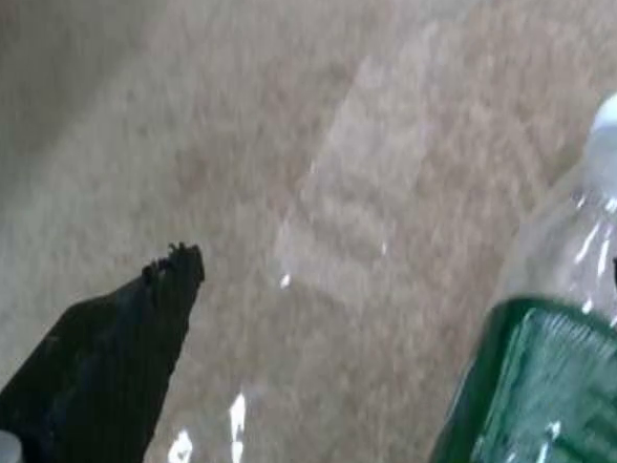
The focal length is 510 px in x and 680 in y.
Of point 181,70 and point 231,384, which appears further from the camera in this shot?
point 181,70

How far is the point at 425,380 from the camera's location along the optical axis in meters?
0.190

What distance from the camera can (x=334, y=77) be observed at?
0.272 m

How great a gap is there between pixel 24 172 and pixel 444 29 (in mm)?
231

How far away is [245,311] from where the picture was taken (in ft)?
0.729

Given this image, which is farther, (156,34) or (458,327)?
(156,34)

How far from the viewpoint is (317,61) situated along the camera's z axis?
0.280m

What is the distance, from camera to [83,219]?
0.874ft

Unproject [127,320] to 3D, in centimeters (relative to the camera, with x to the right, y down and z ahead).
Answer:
(-3.3, 1.2, 9.7)

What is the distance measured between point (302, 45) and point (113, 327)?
216mm

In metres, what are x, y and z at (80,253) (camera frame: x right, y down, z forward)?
(-0.108, 0.008, 0.257)

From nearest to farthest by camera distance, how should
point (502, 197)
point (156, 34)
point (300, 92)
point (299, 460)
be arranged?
point (299, 460) < point (502, 197) < point (300, 92) < point (156, 34)

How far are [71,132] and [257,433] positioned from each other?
17.7 centimetres

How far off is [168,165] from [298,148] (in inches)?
2.66

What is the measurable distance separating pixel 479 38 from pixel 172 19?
0.181 m

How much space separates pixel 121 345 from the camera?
0.094m

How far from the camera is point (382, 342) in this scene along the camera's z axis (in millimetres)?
201

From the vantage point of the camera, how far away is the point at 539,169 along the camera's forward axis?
219mm

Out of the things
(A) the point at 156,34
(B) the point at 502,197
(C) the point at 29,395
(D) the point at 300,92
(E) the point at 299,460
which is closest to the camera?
(C) the point at 29,395

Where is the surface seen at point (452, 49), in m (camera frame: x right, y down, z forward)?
(0.076, -0.071, 0.262)

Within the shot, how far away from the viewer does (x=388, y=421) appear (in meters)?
0.187

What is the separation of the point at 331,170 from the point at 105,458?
17.2 cm

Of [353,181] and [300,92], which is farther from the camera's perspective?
[300,92]
